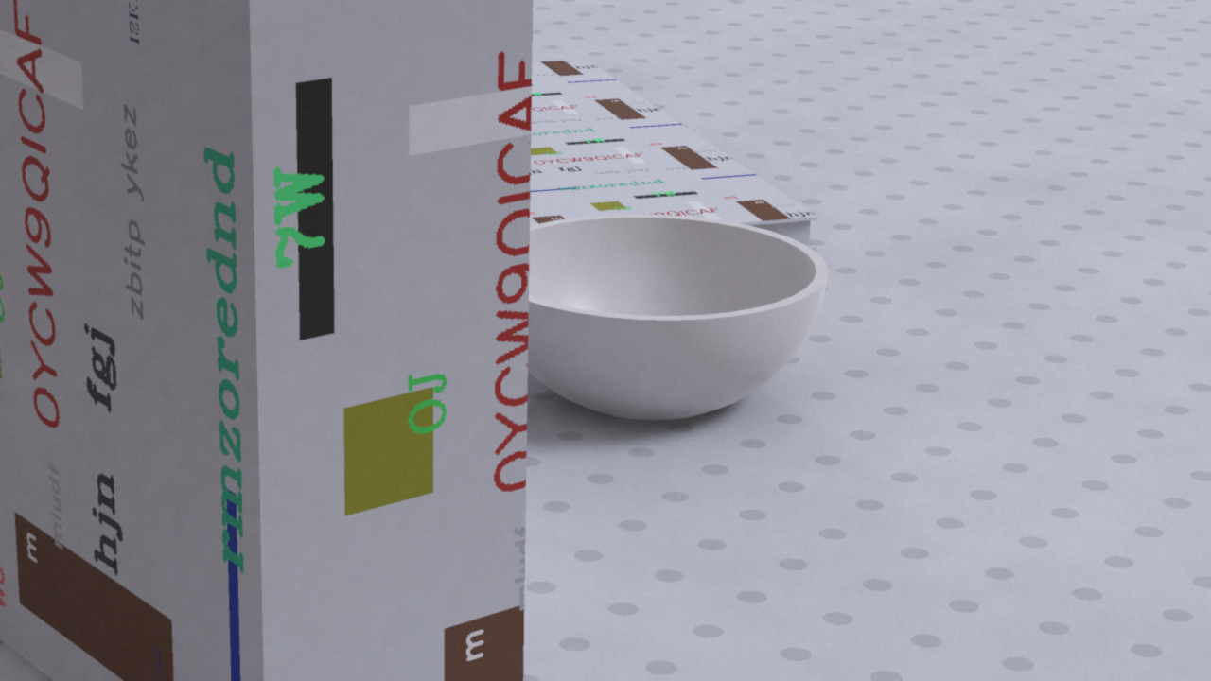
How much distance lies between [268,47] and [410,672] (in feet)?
0.382

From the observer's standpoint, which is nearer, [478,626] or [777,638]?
[478,626]

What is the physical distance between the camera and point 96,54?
449 millimetres

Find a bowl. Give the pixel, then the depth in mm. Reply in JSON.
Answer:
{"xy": [665, 283], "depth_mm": 698}

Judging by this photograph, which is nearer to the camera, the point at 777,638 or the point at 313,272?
the point at 313,272

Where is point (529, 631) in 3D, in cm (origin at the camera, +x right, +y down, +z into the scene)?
(-1.5, 5.9, 53.9)

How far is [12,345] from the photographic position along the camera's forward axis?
0.497 m

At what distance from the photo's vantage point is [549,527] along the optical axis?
0.589 meters

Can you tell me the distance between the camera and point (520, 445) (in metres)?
0.466

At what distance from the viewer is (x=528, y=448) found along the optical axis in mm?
633

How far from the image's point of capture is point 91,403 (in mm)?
476

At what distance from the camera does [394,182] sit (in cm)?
43.3

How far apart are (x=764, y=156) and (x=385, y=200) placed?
465 mm

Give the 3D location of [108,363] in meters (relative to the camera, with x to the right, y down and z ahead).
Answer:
(-0.087, 0.004, 0.468)

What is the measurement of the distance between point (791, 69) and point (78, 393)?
564 millimetres

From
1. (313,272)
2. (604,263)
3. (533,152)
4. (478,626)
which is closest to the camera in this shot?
(313,272)

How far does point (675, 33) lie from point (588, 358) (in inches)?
17.78

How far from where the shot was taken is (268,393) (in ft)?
1.407
